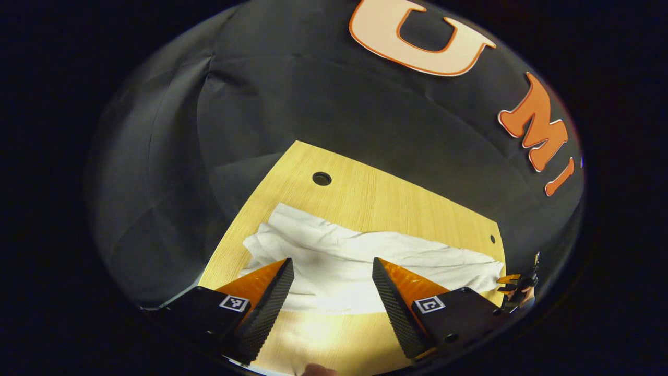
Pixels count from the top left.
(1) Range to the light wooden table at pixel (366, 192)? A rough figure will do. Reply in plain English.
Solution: Close to 53 centimetres.
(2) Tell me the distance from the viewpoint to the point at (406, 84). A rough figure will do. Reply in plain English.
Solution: It's roughly 29 centimetres from the lens.
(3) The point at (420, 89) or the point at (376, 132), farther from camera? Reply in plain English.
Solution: The point at (376, 132) is deeper.
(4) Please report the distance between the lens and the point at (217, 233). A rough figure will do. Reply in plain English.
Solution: Around 64 centimetres.
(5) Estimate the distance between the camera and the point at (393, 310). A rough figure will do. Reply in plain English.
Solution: Approximately 8 centimetres.
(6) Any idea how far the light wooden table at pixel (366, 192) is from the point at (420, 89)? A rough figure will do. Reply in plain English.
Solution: I get 38 centimetres.
